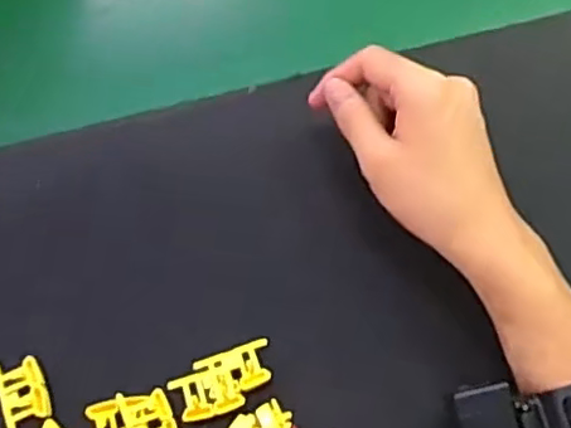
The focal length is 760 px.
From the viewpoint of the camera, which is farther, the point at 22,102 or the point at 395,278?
the point at 22,102

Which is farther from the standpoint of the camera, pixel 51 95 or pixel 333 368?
pixel 51 95

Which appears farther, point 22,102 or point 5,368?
point 22,102

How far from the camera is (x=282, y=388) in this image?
17.26 inches

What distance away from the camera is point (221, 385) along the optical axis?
43.7 cm

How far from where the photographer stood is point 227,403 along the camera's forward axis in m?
0.43

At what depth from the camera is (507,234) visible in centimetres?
40.9

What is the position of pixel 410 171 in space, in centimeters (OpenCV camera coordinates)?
(6.9, -2.3, 42.3)

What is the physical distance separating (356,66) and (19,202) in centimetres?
22.9

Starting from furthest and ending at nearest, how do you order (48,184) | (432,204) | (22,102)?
(22,102) > (48,184) > (432,204)

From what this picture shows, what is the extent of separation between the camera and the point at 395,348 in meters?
0.45

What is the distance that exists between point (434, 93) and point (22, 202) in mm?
266

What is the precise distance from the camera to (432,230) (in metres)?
0.42

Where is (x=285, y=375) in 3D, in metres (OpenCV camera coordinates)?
(0.000, 0.095, 0.441)

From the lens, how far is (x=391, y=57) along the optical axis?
1.458 feet

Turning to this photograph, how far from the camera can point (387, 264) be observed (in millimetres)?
457

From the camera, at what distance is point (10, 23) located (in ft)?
2.58

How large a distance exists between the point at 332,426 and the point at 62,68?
1.861ft

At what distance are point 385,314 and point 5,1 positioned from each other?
528 mm

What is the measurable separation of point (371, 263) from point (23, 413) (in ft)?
0.72

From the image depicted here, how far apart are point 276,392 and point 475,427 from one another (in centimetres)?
11.6

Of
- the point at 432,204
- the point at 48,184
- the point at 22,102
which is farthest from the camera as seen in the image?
the point at 22,102

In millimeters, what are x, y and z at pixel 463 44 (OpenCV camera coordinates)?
(125, -118, 539)
